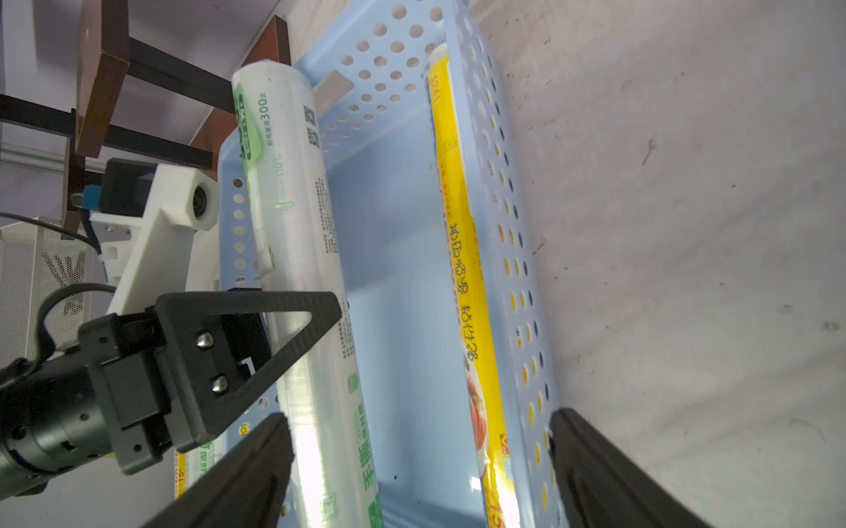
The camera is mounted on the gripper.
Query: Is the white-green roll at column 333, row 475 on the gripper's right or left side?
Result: Going by the photo, left.
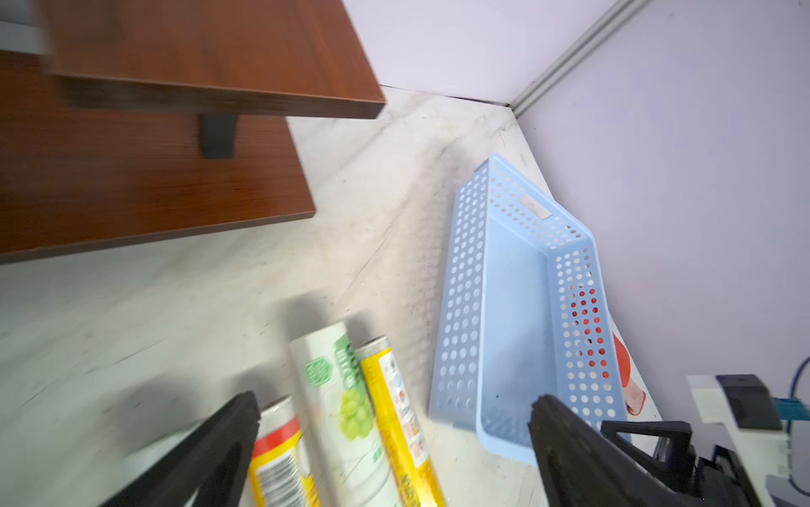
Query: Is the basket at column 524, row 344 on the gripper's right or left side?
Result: Going by the photo, right.
